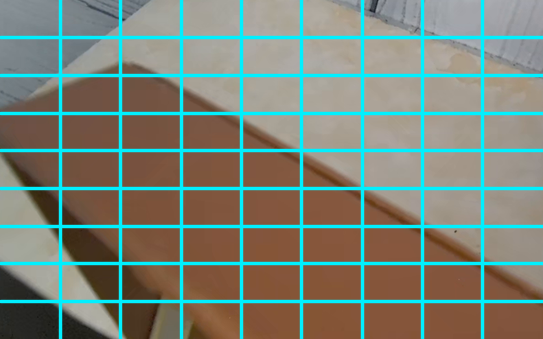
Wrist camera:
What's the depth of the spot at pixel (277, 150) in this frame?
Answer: 8 cm.
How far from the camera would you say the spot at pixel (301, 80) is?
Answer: Maybe 44 cm.
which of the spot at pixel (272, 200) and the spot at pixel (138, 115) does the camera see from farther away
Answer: It would be the spot at pixel (138, 115).
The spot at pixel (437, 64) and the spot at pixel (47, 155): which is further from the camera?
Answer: The spot at pixel (437, 64) is the farther one.
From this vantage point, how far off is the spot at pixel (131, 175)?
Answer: Estimated at 8 cm.
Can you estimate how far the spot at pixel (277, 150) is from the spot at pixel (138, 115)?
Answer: I'd say 3 cm.
